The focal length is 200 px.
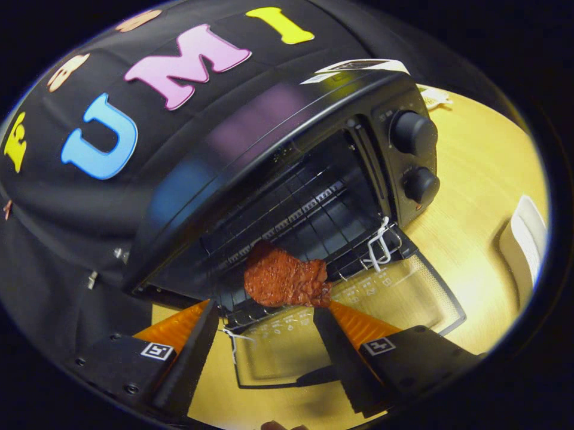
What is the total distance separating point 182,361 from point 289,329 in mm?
197

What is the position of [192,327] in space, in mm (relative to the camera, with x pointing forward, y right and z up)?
(88, -54, -77)

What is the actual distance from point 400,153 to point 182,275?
264mm

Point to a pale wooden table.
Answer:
(470, 178)

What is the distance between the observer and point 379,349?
0.061 meters

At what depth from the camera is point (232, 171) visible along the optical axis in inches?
4.26

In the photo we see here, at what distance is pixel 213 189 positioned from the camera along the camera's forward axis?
4.31 inches

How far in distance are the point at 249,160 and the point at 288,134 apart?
0.027m

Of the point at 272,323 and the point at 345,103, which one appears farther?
the point at 272,323

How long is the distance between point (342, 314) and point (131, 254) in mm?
222

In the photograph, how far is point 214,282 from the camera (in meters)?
0.250

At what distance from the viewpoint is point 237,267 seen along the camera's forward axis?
278 mm

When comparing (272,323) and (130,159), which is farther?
(130,159)

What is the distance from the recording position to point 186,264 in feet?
0.743

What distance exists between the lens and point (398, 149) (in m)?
0.113

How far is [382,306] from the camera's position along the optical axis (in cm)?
17.8

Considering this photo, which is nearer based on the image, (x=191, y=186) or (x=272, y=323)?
(x=191, y=186)

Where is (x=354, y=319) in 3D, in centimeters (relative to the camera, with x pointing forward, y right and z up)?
(10.1, 4.5, -7.4)
